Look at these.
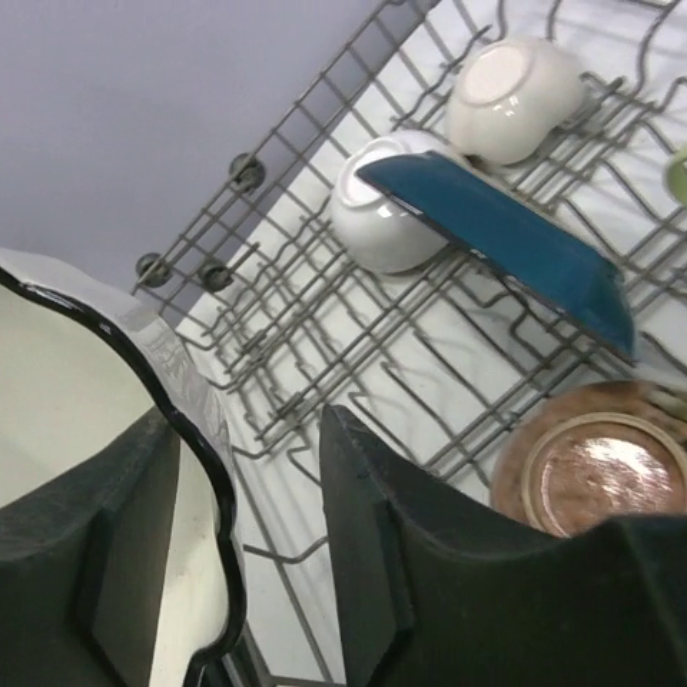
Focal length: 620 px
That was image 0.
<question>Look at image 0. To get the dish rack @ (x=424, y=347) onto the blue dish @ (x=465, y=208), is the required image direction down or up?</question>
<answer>up</answer>
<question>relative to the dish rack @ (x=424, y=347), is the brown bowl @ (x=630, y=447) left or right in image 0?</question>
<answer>right</answer>
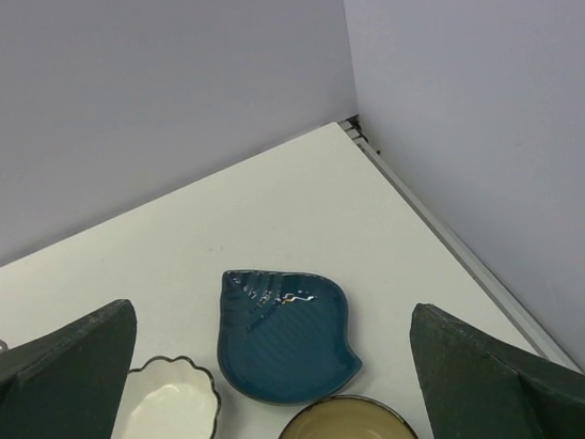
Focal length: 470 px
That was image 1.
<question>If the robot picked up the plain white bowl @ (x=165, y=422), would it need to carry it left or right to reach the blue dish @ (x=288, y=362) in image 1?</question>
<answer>right</answer>
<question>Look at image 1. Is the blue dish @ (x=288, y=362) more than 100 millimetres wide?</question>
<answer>yes</answer>
